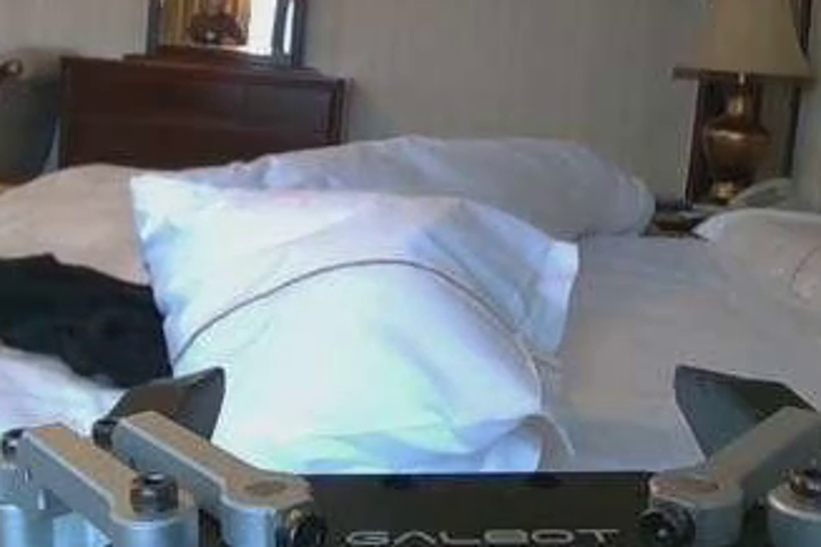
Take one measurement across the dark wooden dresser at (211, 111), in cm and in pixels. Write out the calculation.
Real span ≈ 109.1 cm
Edge pixels: (61, 111), (342, 111)
Span in the image = 342 - 61 = 281 px
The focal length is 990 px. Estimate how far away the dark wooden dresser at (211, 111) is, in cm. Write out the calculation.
Depth = focal length * real span / span in the image = 990 * 109.1 / 281 = 384.4 cm
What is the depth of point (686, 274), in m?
2.01
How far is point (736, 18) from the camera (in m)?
2.93
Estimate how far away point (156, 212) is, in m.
1.10
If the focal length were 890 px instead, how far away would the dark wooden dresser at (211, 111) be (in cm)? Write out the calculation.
Depth = focal length * real span / span in the image = 890 * 109.1 / 281 = 345.5 cm
